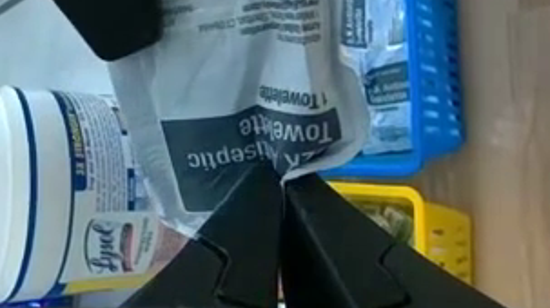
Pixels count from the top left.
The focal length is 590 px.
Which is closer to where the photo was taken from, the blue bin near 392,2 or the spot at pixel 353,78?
the spot at pixel 353,78
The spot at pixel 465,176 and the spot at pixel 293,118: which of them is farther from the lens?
the spot at pixel 465,176
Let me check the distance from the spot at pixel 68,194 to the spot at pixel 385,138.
0.159 m
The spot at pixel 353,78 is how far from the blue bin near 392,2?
0.201 m
